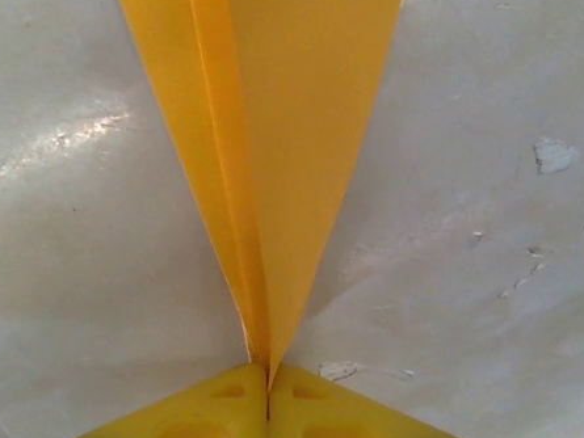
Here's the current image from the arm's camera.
the spot at pixel (417, 248) distance to camera:
94 millimeters
camera depth of the spot at pixel (524, 37):
87 millimeters
camera range to the spot at pixel (415, 41):
84 millimeters
distance camera to the spot at pixel (512, 140):
92 millimeters
estimated depth of the spot at pixel (407, 20):
83 millimeters
sensor-to-spot at pixel (151, 165) distance:
82 millimeters
